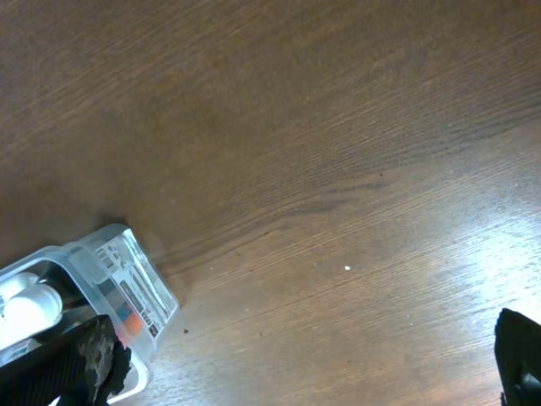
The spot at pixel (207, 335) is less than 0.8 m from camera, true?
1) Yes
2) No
1
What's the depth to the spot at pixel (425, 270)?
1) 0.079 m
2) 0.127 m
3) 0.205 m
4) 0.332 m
4
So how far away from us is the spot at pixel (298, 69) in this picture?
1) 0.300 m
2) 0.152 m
1
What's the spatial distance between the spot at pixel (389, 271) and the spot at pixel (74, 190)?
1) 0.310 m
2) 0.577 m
1
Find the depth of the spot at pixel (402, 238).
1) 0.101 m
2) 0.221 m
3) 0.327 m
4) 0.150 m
3
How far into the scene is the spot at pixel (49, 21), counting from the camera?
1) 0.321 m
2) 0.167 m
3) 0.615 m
1
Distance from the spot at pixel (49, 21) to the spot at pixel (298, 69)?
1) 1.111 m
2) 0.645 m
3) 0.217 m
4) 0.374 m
3
